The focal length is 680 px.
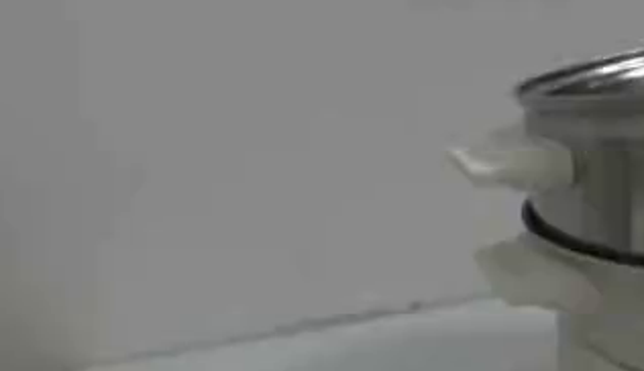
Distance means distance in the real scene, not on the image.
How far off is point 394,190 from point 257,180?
5.27 inches

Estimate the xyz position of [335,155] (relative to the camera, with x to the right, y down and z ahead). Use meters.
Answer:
(0.011, -0.027, 0.664)

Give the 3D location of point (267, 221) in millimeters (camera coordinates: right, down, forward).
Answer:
(-56, 36, 674)

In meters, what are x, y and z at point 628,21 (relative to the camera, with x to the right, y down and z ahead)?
(0.272, -0.145, 0.651)

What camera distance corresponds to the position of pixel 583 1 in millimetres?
646

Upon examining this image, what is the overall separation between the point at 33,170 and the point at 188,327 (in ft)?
0.74

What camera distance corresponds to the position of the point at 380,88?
654mm

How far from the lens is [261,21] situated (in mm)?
639

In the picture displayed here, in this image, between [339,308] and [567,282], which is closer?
[567,282]

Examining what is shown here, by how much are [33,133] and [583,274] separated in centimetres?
53.3

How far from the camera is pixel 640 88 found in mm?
449

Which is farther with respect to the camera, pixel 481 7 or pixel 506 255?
pixel 481 7

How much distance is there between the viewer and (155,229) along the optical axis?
0.67 m

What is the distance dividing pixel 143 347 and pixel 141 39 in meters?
0.32

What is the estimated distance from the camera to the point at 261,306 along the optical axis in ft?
2.27

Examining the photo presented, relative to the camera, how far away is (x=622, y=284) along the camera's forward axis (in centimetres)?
29.9

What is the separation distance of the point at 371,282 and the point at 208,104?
0.24 meters

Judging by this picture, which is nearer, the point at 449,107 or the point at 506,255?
the point at 506,255

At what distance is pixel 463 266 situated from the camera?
2.257ft

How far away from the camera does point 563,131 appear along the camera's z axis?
0.32 m
